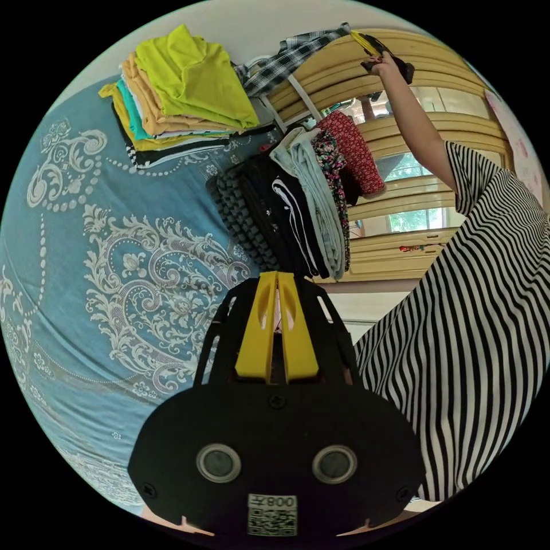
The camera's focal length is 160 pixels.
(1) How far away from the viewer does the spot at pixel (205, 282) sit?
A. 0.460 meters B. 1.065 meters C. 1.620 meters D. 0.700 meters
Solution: A. 0.460 meters
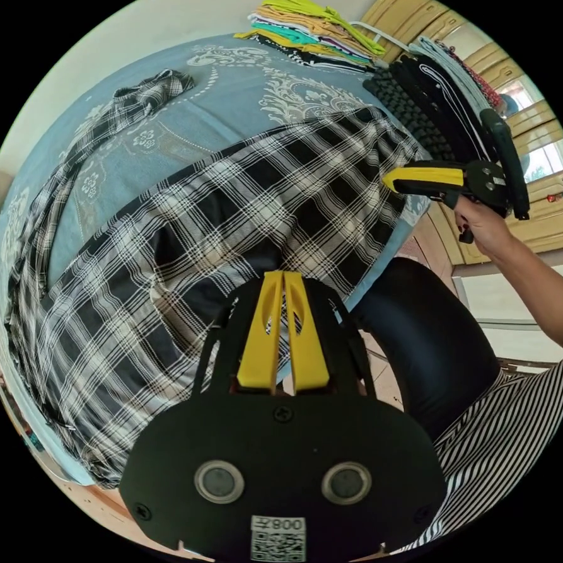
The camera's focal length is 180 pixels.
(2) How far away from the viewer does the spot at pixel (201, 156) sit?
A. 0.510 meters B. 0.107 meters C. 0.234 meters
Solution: C. 0.234 meters
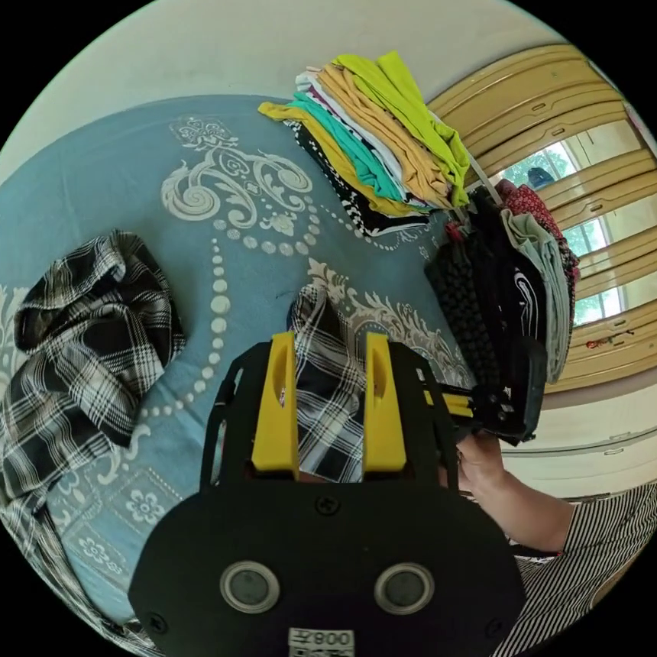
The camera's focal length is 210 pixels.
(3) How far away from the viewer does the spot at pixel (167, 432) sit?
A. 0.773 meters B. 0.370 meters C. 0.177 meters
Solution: C. 0.177 meters
